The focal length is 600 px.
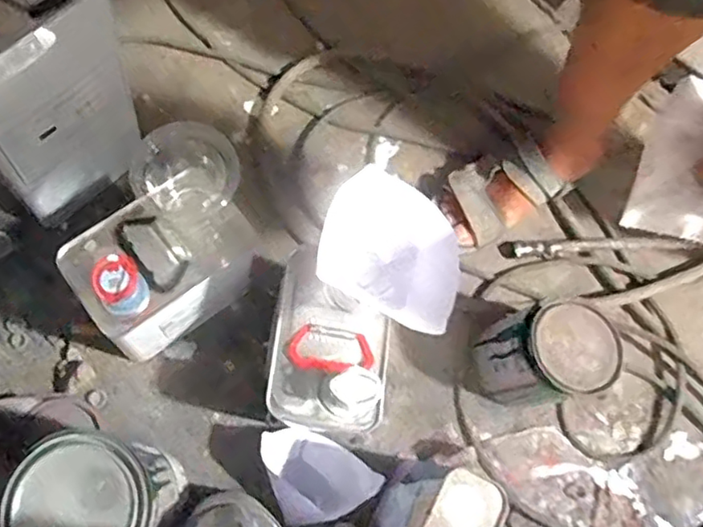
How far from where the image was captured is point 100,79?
0.583 m

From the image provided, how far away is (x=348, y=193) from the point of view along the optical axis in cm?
50.7

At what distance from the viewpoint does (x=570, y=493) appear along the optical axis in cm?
74.9

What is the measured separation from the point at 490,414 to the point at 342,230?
1.218 feet

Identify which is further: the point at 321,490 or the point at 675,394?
the point at 675,394

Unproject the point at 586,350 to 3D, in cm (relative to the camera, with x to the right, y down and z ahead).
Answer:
(24.1, 9.1, 66.7)

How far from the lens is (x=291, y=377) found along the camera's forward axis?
58.3 centimetres

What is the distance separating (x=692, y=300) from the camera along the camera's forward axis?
0.840 metres

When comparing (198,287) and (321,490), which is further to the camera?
(321,490)

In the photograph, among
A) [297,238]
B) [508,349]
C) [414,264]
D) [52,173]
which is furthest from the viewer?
[297,238]

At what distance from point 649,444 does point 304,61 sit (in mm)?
655

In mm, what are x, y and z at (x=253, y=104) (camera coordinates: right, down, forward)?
(-138, -221, 828)

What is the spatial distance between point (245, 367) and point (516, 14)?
0.664m

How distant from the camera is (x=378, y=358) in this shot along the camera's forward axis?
0.601m

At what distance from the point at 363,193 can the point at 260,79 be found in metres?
0.408

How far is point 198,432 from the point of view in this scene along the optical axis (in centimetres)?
68.5

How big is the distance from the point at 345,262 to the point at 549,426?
1.339ft

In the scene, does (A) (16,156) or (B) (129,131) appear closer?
(A) (16,156)

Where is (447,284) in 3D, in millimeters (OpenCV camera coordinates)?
(77, 17, 511)

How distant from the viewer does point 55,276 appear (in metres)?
0.708

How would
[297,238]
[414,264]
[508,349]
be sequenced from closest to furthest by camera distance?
1. [414,264]
2. [508,349]
3. [297,238]

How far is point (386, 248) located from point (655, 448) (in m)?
0.471

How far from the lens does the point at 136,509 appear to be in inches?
16.28
